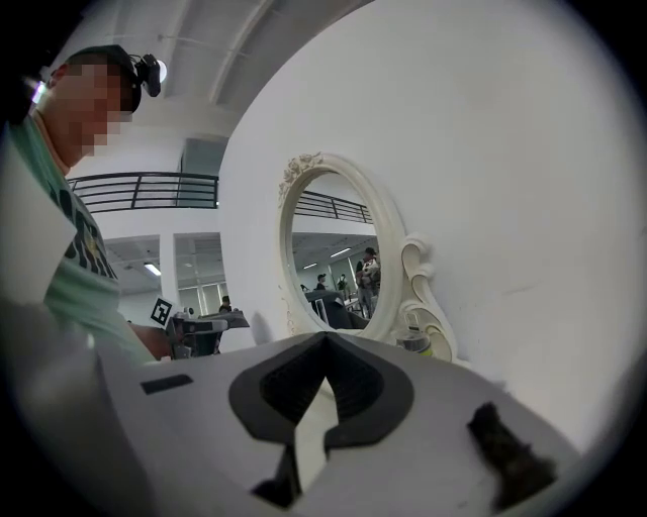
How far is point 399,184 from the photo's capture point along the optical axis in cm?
31.3

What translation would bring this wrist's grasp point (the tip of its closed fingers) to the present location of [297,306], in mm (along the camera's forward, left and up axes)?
(523, 115, -150)

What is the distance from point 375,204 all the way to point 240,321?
103.9 centimetres

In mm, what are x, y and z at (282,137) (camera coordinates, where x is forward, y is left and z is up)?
(650, 225, 625)

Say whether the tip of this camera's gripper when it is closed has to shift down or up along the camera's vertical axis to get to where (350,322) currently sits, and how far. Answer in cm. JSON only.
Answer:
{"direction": "down", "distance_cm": 15.1}

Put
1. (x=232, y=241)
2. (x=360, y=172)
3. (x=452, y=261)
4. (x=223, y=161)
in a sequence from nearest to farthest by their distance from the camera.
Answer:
(x=452, y=261), (x=360, y=172), (x=232, y=241), (x=223, y=161)

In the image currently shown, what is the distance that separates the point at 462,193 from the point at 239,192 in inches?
61.63

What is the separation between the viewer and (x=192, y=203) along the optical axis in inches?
88.39

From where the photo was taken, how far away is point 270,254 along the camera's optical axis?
0.81m

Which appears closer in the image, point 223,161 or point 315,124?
point 315,124

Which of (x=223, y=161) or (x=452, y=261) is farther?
(x=223, y=161)

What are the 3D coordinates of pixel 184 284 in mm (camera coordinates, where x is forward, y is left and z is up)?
(4594, 5455, -978)

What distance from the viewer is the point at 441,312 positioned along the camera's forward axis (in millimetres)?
259

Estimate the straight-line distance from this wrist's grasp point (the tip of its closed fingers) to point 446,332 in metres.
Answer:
0.29

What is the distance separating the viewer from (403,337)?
212mm

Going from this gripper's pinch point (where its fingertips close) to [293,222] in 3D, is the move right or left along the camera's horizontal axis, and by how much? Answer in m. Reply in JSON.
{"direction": "left", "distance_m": 0.135}

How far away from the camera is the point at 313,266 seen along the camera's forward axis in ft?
1.92

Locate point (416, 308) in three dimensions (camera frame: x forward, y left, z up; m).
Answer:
(0.278, -0.183, -0.101)

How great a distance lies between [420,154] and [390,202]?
0.13 meters

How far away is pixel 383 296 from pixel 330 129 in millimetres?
551

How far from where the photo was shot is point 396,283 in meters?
0.30

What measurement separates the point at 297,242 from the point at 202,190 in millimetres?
3208

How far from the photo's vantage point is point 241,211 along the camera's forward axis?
47.17 inches

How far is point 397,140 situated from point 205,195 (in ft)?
11.39

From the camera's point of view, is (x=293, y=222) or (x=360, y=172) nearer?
(x=360, y=172)

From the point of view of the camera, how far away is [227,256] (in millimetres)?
1781

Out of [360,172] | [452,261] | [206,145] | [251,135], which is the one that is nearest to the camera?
[452,261]
